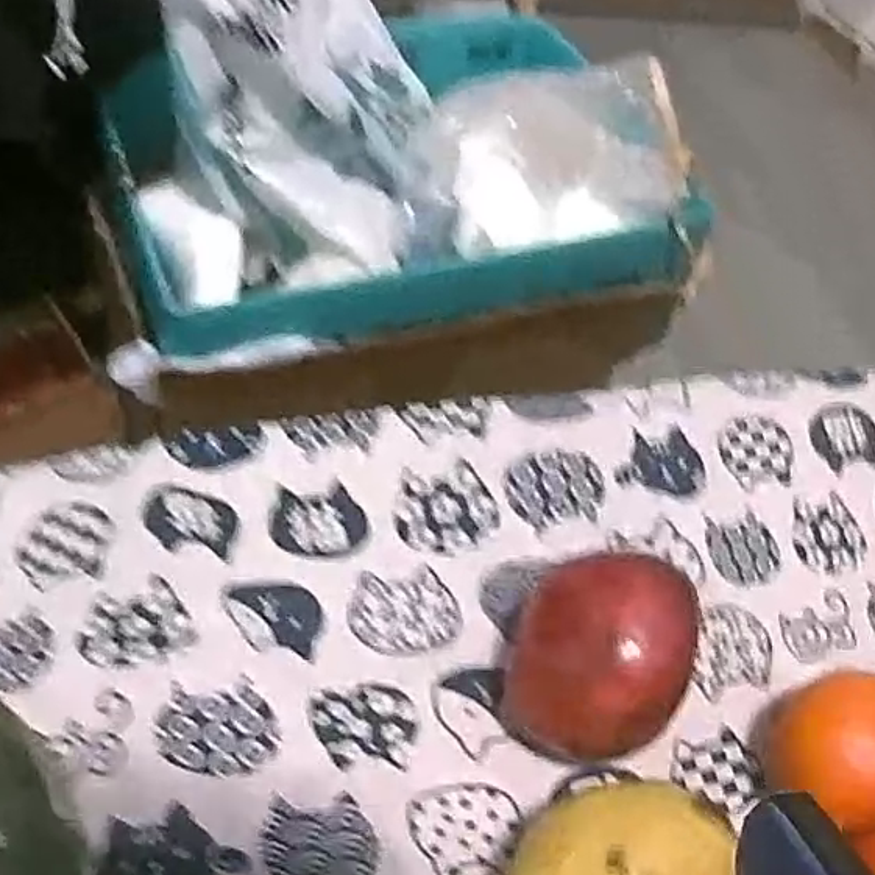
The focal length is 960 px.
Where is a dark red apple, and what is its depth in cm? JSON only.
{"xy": [607, 632], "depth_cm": 29.1}
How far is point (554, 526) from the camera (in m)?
0.38
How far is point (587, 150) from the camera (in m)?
0.55
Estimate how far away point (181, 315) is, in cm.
48.0
